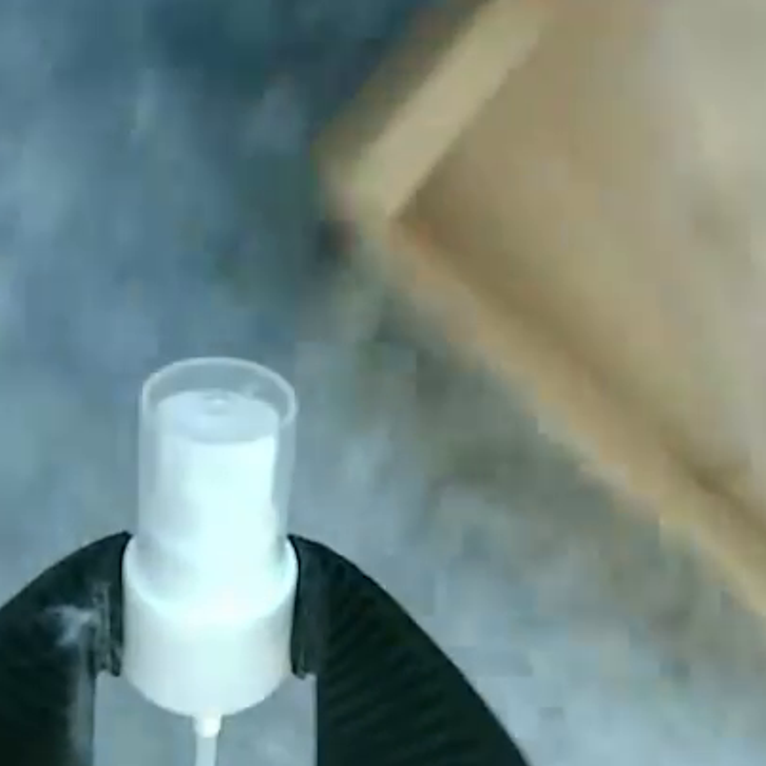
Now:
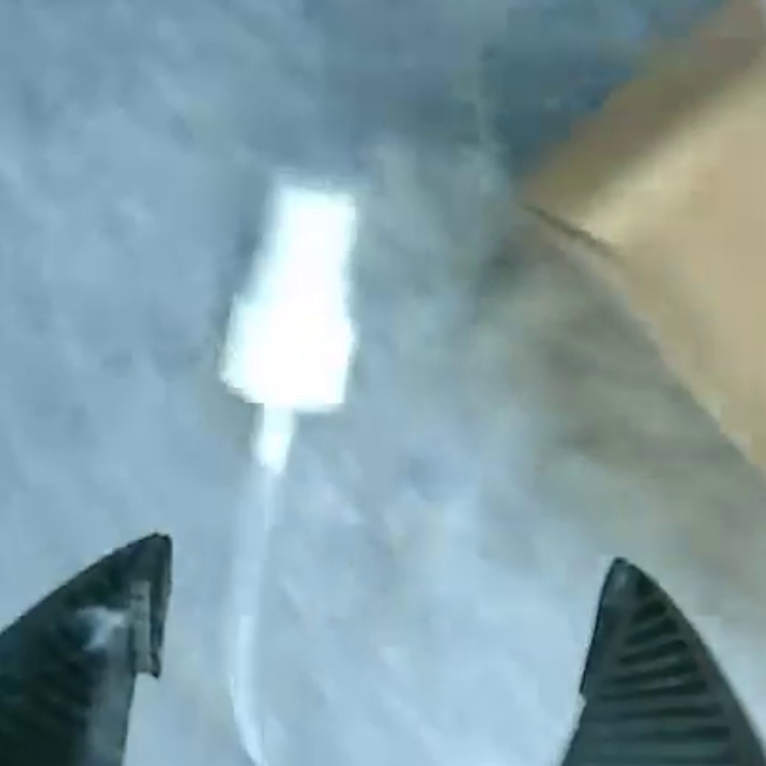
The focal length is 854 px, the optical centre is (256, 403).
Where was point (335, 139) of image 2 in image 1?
[83, 112]
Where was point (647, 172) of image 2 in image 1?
[422, 129]
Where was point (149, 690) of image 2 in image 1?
out of view
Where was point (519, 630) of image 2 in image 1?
hidden
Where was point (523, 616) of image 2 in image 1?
hidden
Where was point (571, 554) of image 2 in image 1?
[469, 611]
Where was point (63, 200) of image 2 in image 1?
out of view
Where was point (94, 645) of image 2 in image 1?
on the gripper
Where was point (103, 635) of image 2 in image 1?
on the gripper
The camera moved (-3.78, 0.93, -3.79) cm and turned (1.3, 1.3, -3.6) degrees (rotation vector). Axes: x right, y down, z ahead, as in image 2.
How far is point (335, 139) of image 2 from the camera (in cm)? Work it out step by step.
In image 1: (83, 112)
Lens distortion: small
With the camera's turn undone = (83, 112) rotated by (-1.3, -1.3, 3.6) degrees = (82, 121)
Parallax in x = 82 − 335 = -253 px
Pixels from centre = 82 − 256 = -174 px
Depth = (focal length × move right − pixels from centre × move ahead) / parallax = (854 × (-3.78) − (-174) × (-3.79)) / (-253) = (-3228.12 − 659.46) / (-253) = -3887.58 / (-253) = 15.4 cm
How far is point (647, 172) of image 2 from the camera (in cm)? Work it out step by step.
In image 1: (422, 129)
Lens distortion: small
With the camera's turn undone = (422, 129) rotated by (-1.3, -1.3, 3.6) degrees = (417, 162)
Parallax in x = 417 − 647 = -230 px
Pixels from centre = 417 − 256 = 161 px
Depth = (focal length × move right − pixels from centre × move ahead) / parallax = (854 × (-3.78) − 161 × (-3.79)) / (-230) = (-3228.12 − (-610.19)) / (-230) = -2617.93 / (-230) = 11.4 cm
